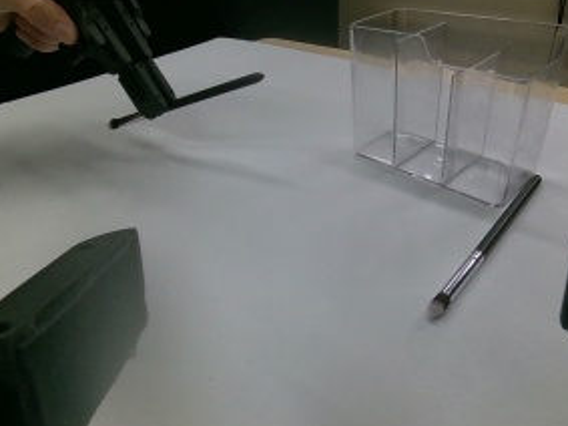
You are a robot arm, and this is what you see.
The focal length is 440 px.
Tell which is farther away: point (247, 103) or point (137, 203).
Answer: point (247, 103)
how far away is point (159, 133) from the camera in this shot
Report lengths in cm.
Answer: 42.7
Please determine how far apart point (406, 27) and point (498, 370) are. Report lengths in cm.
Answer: 24.7
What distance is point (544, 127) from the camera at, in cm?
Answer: 27.0
